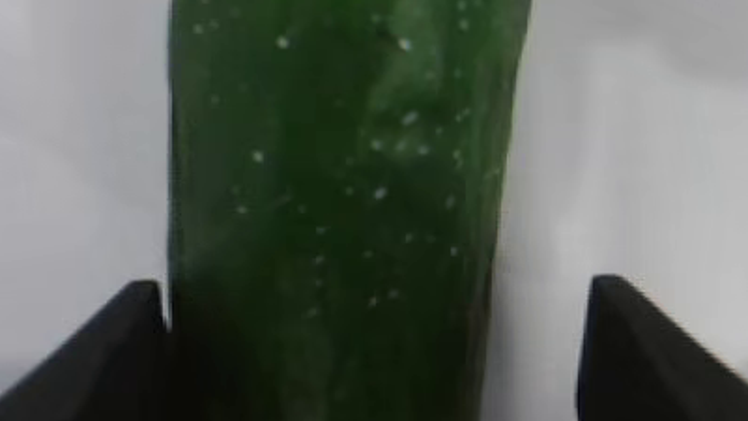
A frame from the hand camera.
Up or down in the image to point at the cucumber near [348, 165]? Up
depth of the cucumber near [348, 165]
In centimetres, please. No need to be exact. 10 cm
